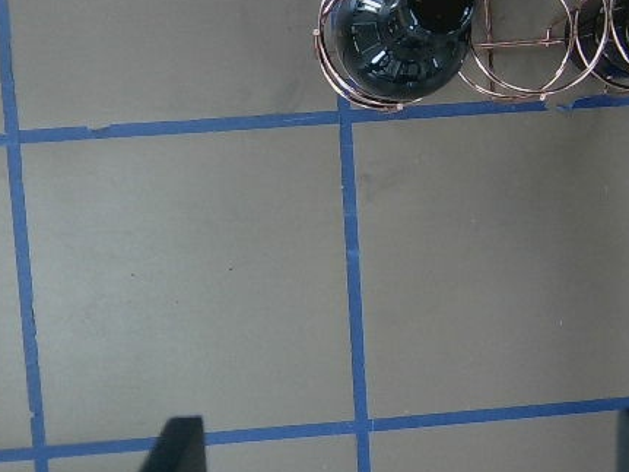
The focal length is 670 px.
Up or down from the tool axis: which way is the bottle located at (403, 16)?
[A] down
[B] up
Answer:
[B] up
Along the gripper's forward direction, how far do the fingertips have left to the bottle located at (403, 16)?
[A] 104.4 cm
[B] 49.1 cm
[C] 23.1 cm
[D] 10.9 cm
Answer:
[D] 10.9 cm
